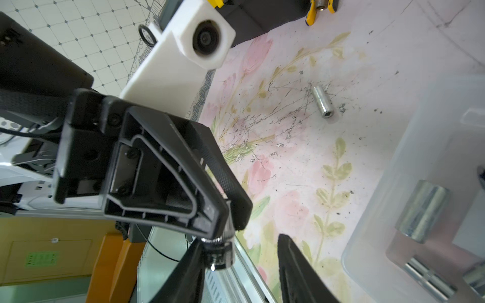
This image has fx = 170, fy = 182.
To line up with the loose socket located at (322, 102), the gripper must shift right.
Measured from the camera, the loose socket located at (322, 102) is 0.245m away.
Aiming the end effector at the loose socket located at (322, 102) requires, in the camera image, a move up.
